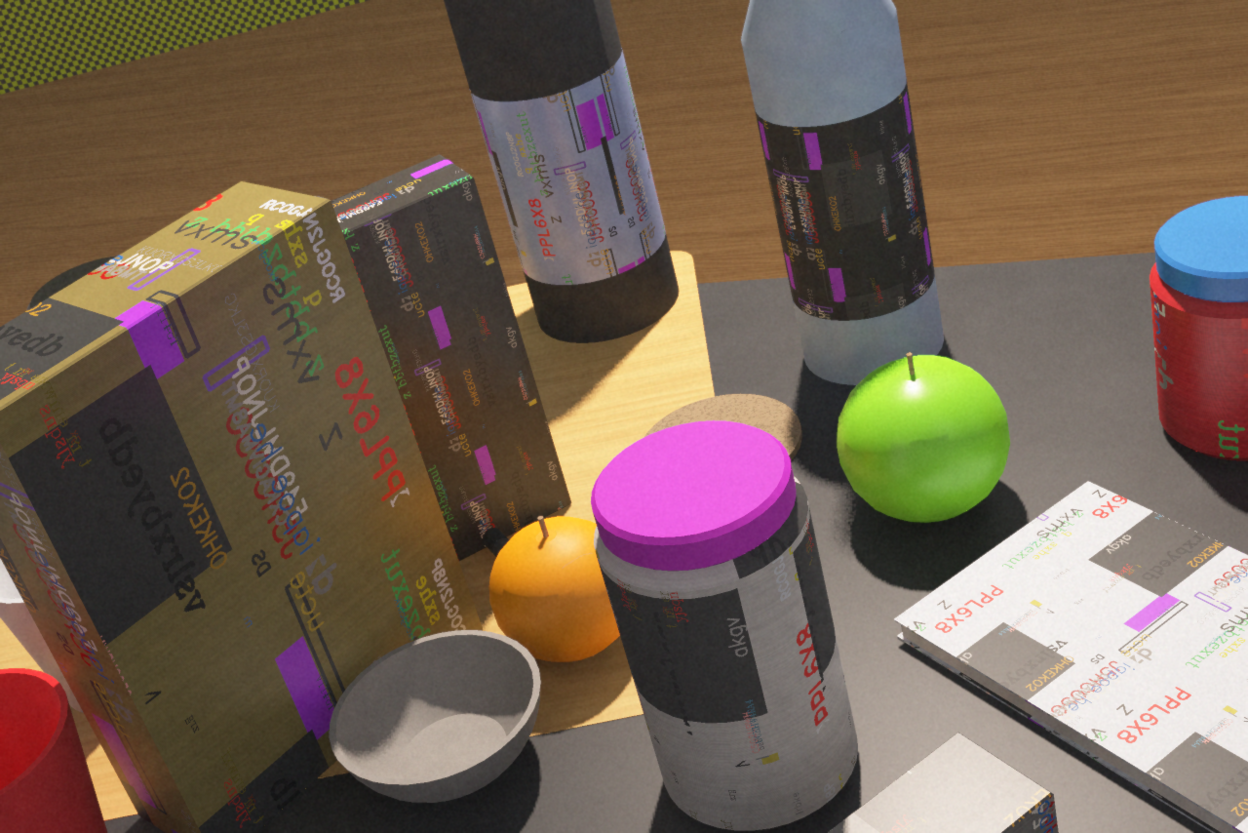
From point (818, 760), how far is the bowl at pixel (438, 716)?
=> 18.7 centimeters.
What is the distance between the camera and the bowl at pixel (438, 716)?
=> 74.4 centimeters.
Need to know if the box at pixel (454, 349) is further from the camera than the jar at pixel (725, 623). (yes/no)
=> Yes.
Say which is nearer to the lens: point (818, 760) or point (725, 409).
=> Point (818, 760).
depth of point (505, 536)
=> 83.8 centimeters.
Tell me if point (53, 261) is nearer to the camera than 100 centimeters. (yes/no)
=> No.
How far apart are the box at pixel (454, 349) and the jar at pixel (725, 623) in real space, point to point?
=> 25.5 centimeters.
